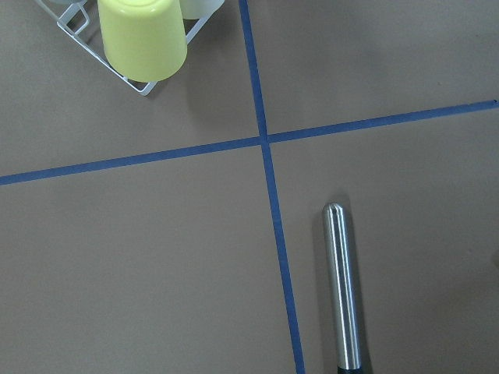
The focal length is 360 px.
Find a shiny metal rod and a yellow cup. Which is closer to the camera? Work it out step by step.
Shiny metal rod: pixel (335, 225), depth ≈ 38.8 cm
Yellow cup: pixel (143, 30), depth ≈ 27.6 cm
Comparison: 27.6 < 38.8
Closer: yellow cup
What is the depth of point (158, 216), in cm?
41.0
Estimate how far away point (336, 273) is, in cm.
38.7
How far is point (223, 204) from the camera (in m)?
0.409
